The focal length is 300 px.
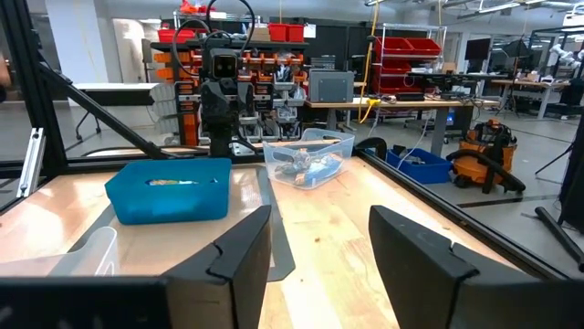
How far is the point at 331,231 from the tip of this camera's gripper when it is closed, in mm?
356

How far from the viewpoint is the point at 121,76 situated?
450.5 cm

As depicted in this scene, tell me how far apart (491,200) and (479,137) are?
552mm

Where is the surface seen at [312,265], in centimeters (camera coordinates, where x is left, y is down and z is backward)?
(-2.4, 12.6, -37.7)

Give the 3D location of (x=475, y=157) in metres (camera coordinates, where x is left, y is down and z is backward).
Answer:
(-1.565, -0.076, -2.527)

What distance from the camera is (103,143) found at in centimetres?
340.4

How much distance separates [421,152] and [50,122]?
2930mm

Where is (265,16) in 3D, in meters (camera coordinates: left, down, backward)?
(0.398, -2.156, -4.259)

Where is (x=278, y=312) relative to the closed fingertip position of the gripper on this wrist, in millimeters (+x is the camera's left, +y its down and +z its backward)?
(26, 132, -196)

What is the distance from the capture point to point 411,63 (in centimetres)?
415.6

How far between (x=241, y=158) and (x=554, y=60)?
5822 millimetres

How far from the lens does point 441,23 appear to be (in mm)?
4650

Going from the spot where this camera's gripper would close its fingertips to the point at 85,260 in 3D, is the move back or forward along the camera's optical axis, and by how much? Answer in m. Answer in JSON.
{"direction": "forward", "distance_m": 0.177}

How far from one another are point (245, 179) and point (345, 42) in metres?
4.177

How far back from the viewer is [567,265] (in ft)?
5.474

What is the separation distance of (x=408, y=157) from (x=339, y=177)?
2506 mm

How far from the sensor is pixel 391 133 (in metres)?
3.797

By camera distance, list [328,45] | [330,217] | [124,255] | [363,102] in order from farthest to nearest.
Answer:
1. [328,45]
2. [363,102]
3. [330,217]
4. [124,255]

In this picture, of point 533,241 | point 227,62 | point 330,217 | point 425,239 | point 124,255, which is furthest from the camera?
point 533,241

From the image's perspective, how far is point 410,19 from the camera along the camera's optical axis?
478.7 centimetres

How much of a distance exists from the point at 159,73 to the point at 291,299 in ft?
8.781

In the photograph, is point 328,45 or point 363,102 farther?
point 328,45

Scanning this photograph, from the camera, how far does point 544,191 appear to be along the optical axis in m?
2.603

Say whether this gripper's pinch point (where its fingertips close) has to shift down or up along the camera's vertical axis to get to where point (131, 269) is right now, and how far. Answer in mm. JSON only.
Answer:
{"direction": "down", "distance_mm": 109}

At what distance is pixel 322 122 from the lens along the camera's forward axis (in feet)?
9.657

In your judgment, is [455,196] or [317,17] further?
[317,17]

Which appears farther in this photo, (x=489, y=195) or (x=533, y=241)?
(x=489, y=195)
